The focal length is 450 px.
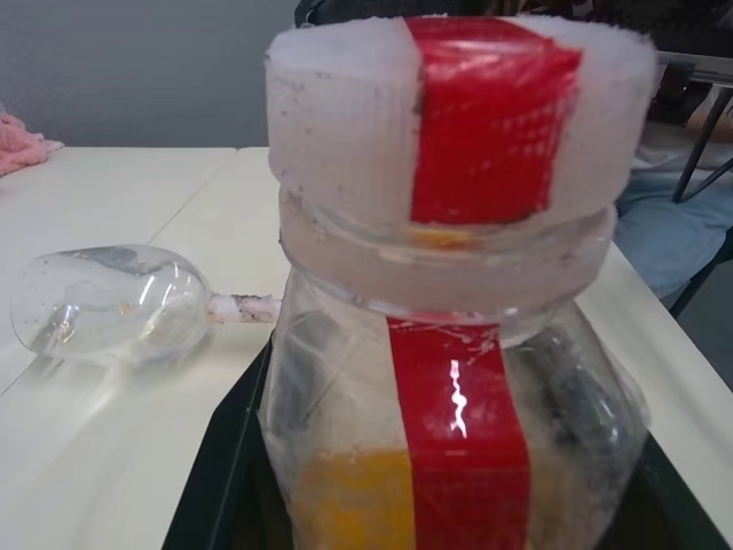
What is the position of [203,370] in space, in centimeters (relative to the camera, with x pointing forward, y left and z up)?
(25.1, 9.1, -5.2)

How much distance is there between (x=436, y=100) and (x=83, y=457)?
230 millimetres

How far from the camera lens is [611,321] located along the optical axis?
0.299 m

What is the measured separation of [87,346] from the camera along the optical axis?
22.5cm

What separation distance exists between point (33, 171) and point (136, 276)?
45.2 centimetres

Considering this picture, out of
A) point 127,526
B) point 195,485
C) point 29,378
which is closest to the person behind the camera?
point 195,485

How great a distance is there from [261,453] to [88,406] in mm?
218

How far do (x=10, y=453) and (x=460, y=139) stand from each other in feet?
0.837

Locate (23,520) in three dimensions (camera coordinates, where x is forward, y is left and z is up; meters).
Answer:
(0.185, 0.142, -0.101)

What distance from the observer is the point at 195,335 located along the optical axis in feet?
0.786

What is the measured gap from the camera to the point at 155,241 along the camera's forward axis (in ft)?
1.266

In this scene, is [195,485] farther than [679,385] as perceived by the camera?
No

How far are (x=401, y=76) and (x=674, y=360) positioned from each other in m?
0.279

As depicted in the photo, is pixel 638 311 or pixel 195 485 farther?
pixel 638 311

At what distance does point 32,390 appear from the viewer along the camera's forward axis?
0.795 feet

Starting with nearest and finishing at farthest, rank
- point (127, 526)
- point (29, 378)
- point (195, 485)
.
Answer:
point (195, 485) < point (127, 526) < point (29, 378)

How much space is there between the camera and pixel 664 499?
6.1 cm

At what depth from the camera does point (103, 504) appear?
7.47 inches

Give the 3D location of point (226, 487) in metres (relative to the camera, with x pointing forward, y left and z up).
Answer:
(0.058, 0.018, -0.027)

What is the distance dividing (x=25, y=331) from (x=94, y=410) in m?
0.053

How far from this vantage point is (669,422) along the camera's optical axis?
231 mm

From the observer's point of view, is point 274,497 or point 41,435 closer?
point 274,497

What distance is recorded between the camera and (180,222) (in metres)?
0.414
